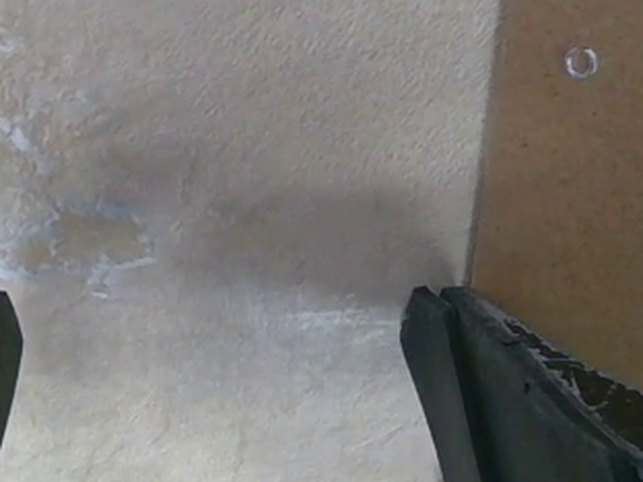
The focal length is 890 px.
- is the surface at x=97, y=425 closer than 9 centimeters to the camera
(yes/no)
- no
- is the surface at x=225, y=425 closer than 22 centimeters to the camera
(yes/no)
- yes
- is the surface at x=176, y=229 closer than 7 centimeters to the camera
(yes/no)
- no
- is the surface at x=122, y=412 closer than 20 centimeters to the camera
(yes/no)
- yes
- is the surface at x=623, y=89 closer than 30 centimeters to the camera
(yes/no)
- yes
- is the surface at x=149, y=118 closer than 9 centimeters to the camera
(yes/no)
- no
